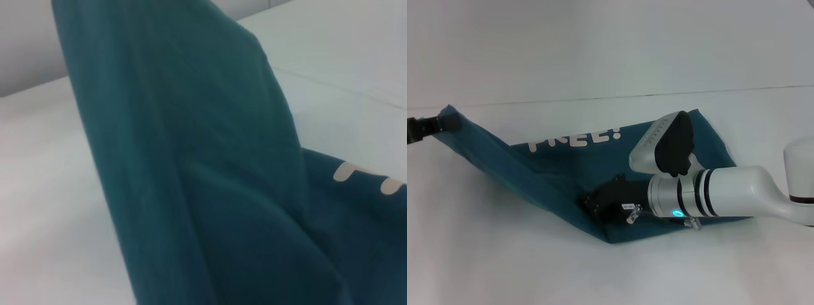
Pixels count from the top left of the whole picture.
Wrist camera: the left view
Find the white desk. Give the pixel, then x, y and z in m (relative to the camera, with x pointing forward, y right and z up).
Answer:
(44, 191), at (0.374, -0.157, -0.036)

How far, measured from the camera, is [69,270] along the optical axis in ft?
0.926

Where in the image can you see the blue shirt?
(190, 160)

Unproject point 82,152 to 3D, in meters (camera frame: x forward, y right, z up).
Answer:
(0.426, -0.137, 0.002)

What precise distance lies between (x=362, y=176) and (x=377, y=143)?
0.212 feet

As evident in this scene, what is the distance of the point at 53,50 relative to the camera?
0.658 m

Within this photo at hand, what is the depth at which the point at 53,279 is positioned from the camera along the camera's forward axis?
278 mm

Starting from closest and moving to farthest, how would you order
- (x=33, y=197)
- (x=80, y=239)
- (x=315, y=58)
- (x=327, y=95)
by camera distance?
(x=80, y=239) → (x=33, y=197) → (x=327, y=95) → (x=315, y=58)

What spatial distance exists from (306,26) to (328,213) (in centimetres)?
47.5

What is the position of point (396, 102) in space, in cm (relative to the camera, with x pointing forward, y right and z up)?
(40.8, 19.8, 5.4)

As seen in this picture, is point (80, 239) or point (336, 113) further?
point (336, 113)

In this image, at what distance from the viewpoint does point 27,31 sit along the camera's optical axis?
625 millimetres

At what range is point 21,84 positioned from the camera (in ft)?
2.148

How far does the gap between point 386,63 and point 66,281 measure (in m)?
0.444

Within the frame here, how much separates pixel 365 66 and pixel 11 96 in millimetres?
524

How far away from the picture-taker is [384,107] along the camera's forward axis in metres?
0.402

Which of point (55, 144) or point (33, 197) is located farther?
point (55, 144)

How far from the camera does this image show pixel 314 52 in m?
0.564

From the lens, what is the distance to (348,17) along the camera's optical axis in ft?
2.223
